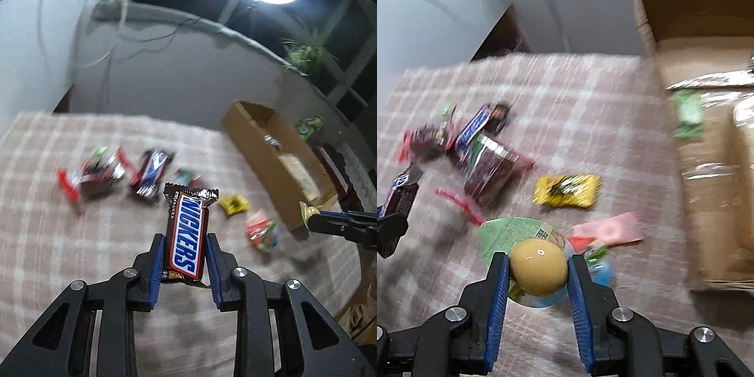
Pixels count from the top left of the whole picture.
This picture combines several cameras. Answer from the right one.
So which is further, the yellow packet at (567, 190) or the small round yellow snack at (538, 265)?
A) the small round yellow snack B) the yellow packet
B

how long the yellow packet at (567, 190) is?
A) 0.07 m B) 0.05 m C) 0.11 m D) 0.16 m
B

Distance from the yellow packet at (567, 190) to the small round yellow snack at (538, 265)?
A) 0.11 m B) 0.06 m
A

